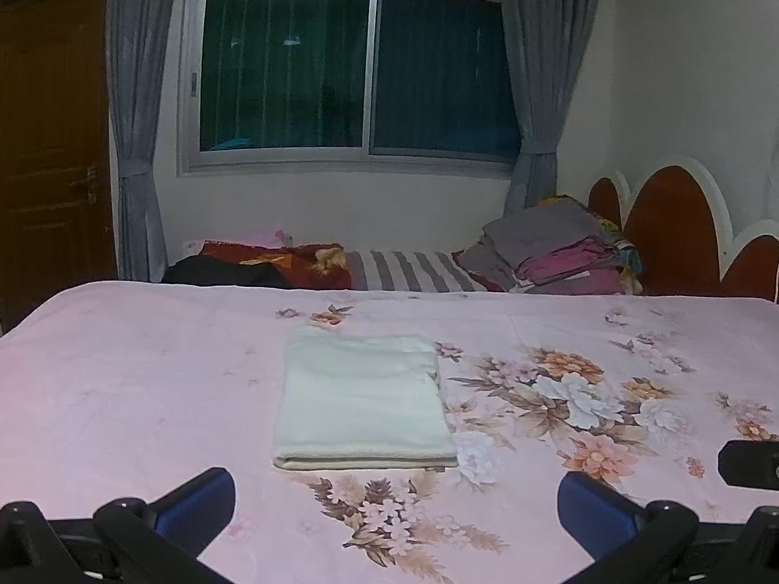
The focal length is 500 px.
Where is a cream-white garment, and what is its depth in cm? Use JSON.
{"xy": [363, 400], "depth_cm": 61.0}
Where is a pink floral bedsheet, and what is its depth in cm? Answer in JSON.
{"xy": [143, 409], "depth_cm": 54.9}
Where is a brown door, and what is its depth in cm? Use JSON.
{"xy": [43, 149], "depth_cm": 187.7}
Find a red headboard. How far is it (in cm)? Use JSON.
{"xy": [677, 230], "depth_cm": 174.9}
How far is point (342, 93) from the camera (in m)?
2.187
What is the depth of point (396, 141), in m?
2.330
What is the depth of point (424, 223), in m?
2.464
